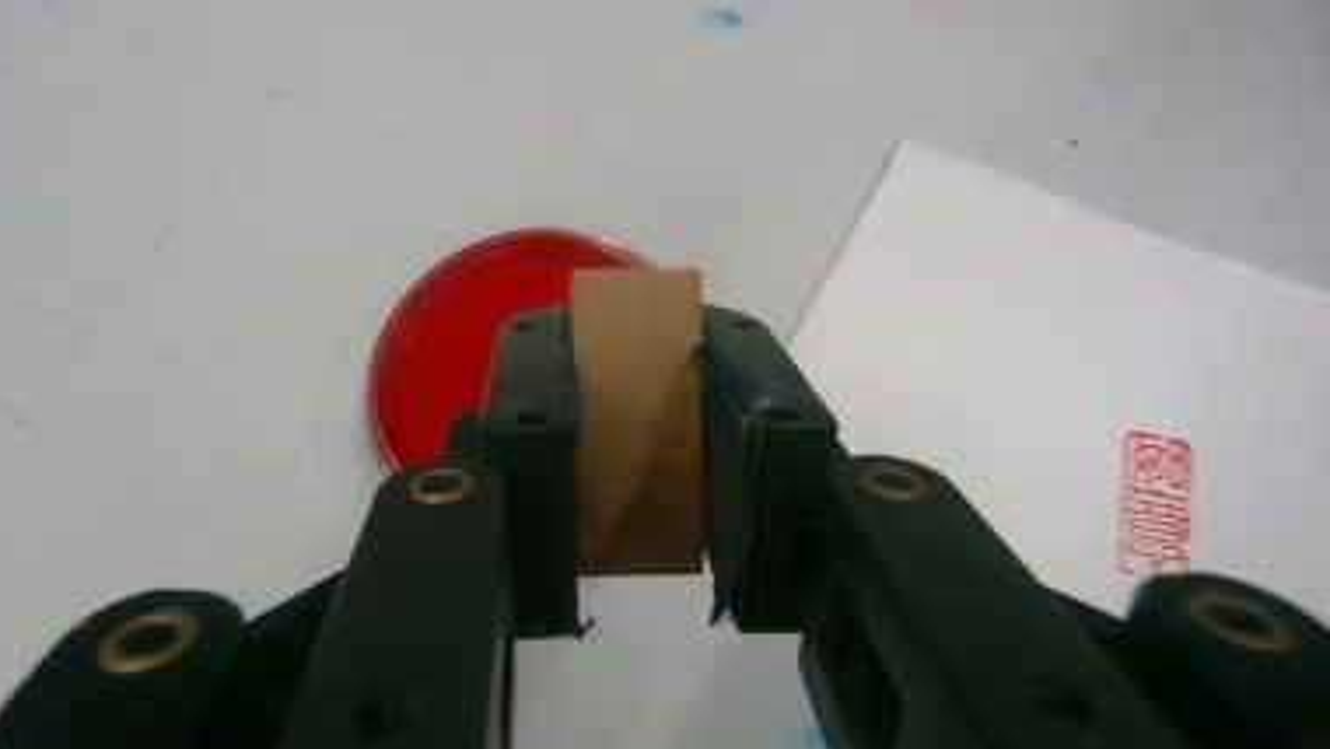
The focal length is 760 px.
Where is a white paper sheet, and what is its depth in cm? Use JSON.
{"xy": [1034, 348], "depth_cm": 17.7}
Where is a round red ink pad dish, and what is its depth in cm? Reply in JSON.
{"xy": [502, 278], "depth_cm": 18.7}
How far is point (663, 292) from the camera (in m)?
0.097
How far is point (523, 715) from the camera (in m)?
0.166
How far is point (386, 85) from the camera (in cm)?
22.9
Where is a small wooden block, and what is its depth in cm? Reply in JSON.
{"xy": [635, 306], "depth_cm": 9.7}
